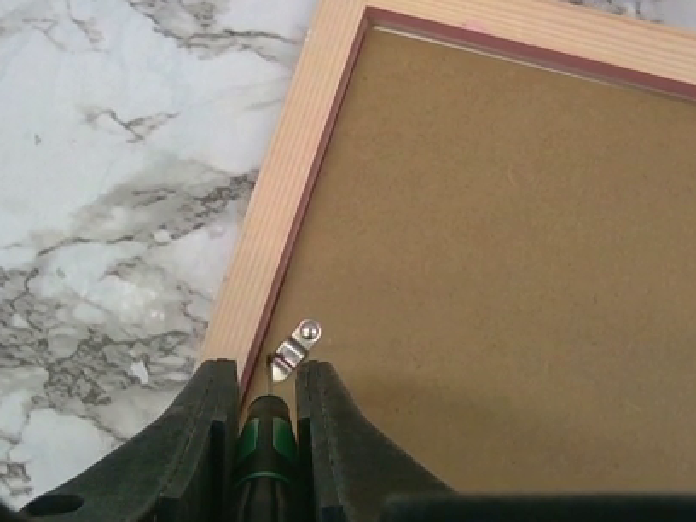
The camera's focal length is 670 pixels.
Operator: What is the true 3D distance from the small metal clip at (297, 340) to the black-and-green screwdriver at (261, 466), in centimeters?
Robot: about 10.3 cm
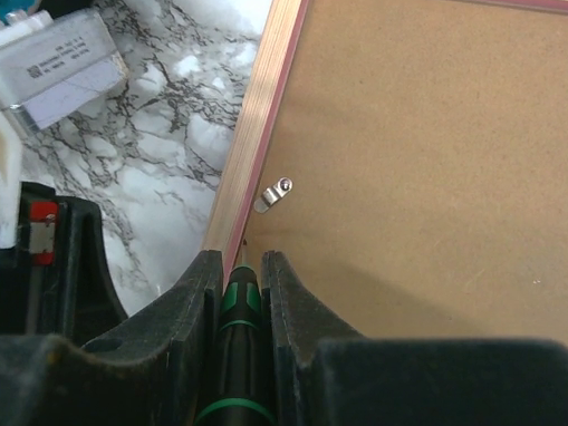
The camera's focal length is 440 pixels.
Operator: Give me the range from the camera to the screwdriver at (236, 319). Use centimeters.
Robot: about 10.9 cm
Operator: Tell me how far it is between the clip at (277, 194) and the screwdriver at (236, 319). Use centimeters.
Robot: about 11.5 cm
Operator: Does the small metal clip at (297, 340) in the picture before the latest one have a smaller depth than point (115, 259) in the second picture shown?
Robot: yes
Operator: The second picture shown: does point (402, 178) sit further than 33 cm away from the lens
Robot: no
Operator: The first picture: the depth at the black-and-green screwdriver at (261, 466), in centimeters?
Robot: about 10.9 cm
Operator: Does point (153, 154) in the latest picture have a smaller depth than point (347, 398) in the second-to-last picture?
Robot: no
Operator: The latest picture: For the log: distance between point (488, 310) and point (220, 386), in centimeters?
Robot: about 14.5 cm
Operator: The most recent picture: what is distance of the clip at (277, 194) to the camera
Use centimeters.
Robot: about 21.8 cm
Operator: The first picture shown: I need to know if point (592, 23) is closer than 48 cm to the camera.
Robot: yes
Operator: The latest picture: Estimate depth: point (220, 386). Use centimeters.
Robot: about 8.6 cm
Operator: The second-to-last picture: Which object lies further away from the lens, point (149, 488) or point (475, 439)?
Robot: point (475, 439)
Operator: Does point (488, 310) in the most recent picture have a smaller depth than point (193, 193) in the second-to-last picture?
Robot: yes
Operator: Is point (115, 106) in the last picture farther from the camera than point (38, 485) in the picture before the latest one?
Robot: yes
